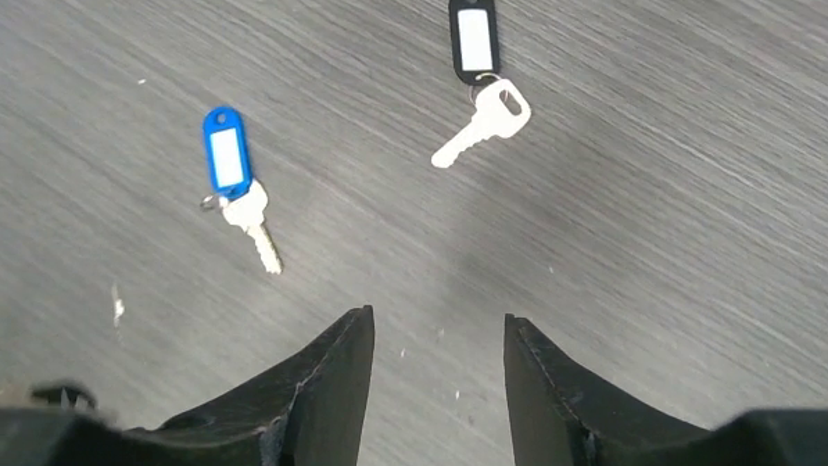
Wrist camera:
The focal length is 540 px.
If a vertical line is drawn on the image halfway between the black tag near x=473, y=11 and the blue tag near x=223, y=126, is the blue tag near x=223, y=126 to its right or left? Left.
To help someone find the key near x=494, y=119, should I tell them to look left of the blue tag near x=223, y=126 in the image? No.
